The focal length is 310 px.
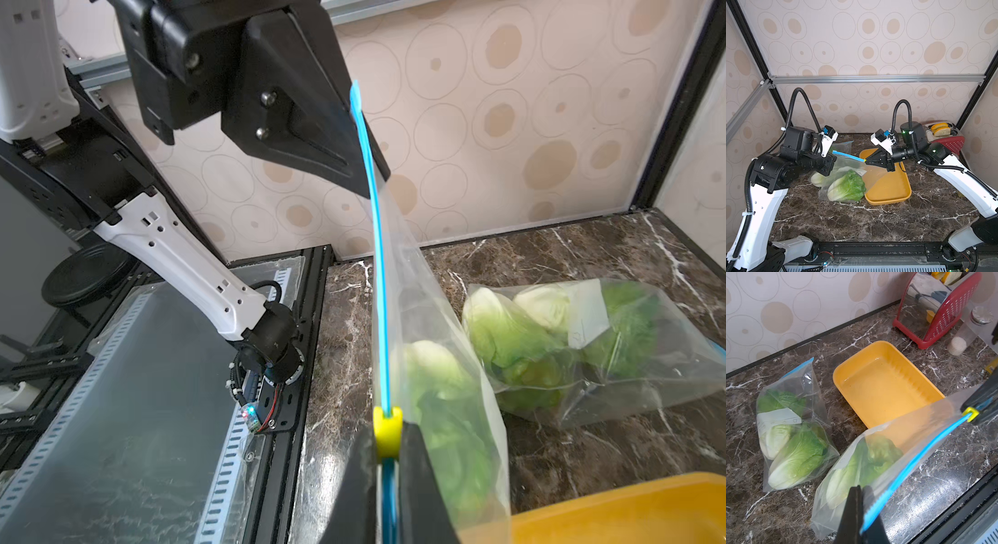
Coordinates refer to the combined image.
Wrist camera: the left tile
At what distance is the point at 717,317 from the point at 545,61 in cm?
46.8

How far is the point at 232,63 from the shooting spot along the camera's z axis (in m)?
0.129

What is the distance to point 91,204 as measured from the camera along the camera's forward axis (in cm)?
32.3

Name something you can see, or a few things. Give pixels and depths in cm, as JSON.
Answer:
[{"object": "yellow slider", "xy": [387, 430], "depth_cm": 8.4}]

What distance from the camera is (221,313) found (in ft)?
1.365

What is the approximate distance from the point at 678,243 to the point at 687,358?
15.24 inches

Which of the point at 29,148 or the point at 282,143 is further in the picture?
the point at 29,148

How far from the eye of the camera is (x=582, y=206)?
67.4 cm

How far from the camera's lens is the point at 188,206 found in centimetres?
71.8

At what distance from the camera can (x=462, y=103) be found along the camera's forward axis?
542mm

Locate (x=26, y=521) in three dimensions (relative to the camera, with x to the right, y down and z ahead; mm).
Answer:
(-501, 350, 503)

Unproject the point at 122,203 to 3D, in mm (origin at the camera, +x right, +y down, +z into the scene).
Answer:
(-257, -69, 349)

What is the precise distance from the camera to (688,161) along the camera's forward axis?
0.531 m

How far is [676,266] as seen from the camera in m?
0.495

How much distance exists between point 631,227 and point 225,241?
0.905 metres

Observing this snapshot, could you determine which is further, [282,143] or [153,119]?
[282,143]

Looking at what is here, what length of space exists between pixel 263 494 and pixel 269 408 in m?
0.108

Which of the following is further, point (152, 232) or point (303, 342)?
point (303, 342)
